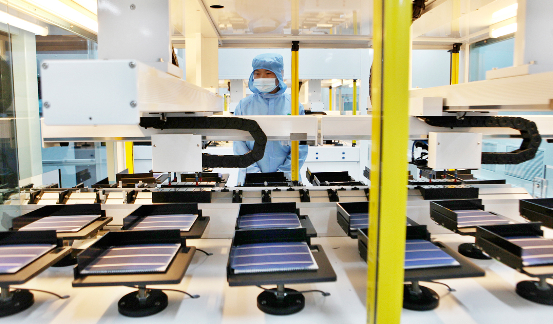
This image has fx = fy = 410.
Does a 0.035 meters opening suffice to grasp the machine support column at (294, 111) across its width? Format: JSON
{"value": false}
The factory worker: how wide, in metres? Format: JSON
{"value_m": 0.5}
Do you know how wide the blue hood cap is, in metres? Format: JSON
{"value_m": 0.3}
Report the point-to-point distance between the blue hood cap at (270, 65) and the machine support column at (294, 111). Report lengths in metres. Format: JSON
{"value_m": 0.4}
